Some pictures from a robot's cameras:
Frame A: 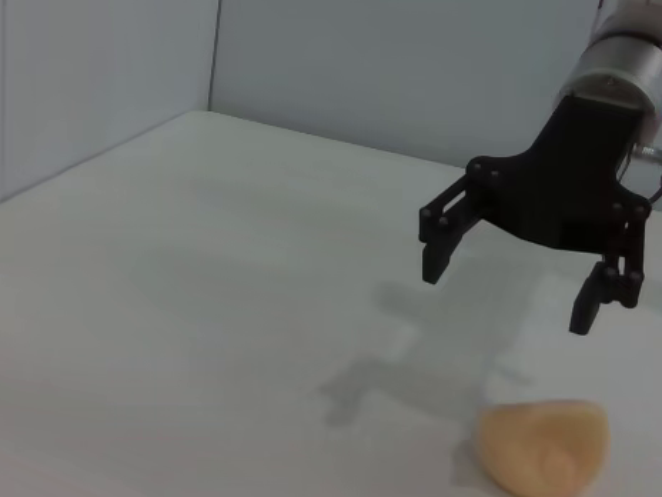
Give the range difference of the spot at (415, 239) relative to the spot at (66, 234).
0.111 m
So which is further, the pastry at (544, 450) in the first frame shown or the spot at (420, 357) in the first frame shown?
The spot at (420, 357) in the first frame shown
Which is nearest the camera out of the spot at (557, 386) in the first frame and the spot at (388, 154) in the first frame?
The spot at (557, 386) in the first frame
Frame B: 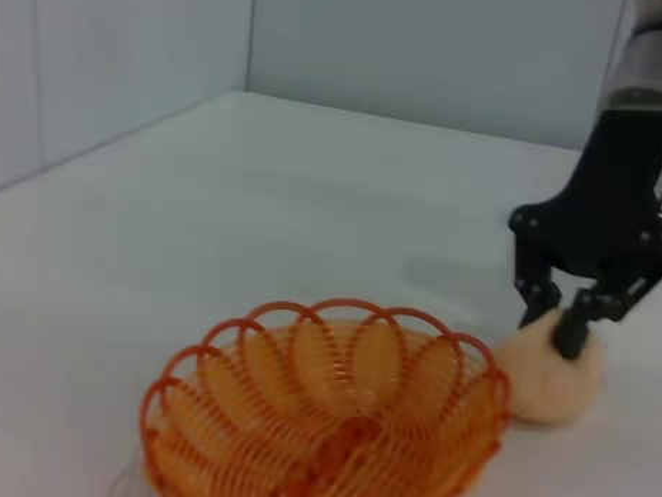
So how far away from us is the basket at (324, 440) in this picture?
0.378 m
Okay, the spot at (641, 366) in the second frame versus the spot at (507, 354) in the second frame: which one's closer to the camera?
The spot at (507, 354) in the second frame
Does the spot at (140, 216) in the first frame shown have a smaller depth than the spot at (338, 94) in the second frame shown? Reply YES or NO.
YES
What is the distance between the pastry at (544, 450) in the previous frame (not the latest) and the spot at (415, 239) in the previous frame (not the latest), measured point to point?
0.308 m
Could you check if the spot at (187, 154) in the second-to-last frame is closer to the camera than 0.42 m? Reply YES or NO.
NO
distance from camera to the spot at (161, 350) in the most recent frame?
0.460 m
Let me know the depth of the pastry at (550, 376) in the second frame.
0.436 m
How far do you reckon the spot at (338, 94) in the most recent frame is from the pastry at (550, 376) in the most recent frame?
0.595 m
